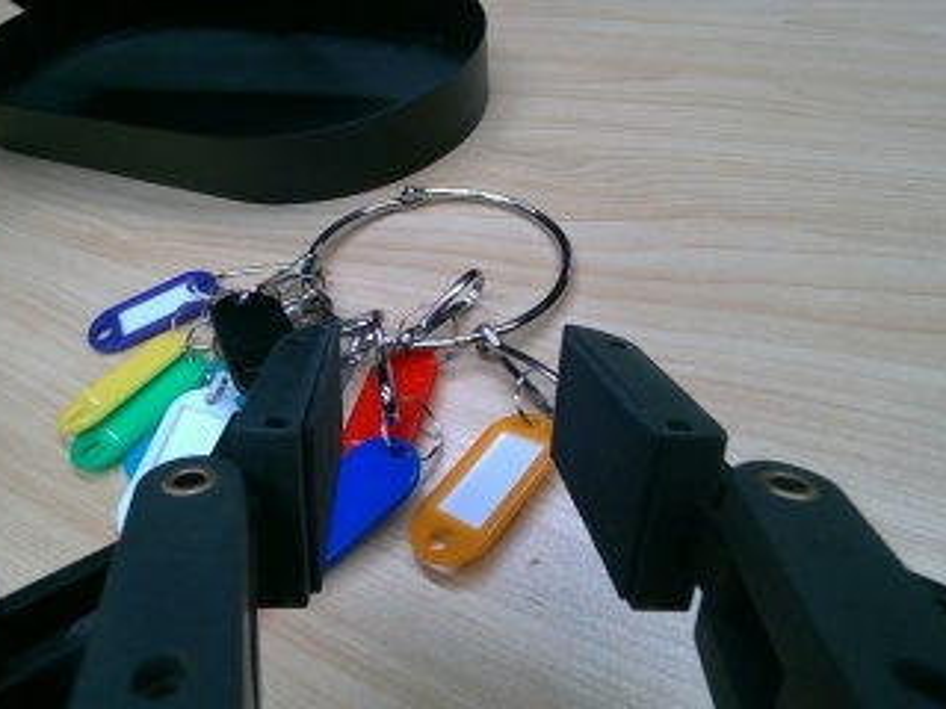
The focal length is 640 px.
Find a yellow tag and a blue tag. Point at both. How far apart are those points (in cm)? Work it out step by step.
Yellow tag: pixel (465, 512), depth ~ 15.2 cm
Blue tag: pixel (379, 471), depth ~ 15.7 cm
Offset across the image ~ 2.2 cm
Depth offset = 15.7 - 15.2 = 0.5 cm
Straight-line distance = sqrt(offset across the image**2 + depth offset**2) = sqrt(2.2**2 + 0.5**2) = 2.3 cm
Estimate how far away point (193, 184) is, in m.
0.268
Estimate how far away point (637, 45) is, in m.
0.301
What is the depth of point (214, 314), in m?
0.186
